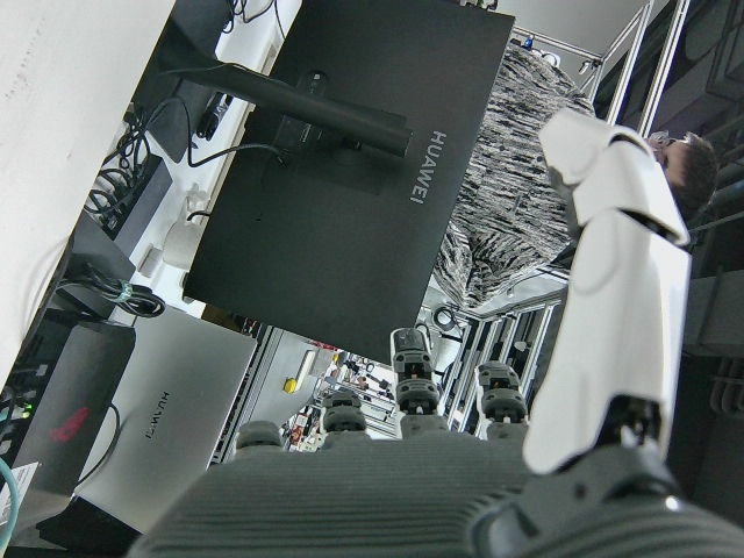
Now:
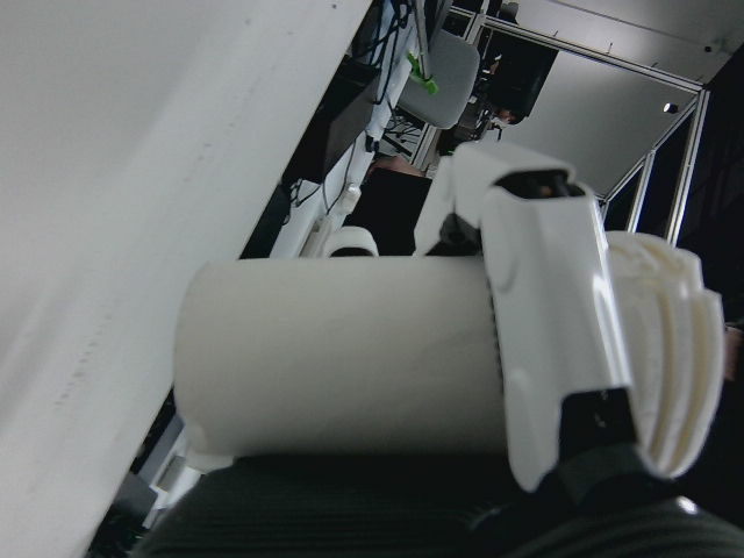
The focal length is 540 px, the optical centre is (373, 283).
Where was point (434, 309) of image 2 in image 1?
out of view
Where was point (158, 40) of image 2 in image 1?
out of view
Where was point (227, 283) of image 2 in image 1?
out of view
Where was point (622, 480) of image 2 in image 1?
on the gripper
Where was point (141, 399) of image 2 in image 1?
[85, 130]
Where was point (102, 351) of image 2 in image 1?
[39, 64]
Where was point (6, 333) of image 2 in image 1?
out of view
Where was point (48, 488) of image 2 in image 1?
[11, 173]
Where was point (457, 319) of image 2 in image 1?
out of view
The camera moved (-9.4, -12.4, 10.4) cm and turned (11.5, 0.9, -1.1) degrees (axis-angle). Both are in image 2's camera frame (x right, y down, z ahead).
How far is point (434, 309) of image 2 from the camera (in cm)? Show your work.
Same point in image 1: out of view, so can't triangulate
Estimated depth ≈ 11.9 cm
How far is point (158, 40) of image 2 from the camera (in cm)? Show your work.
Same point in image 1: out of view, so can't triangulate
Estimated depth ≈ 26.2 cm
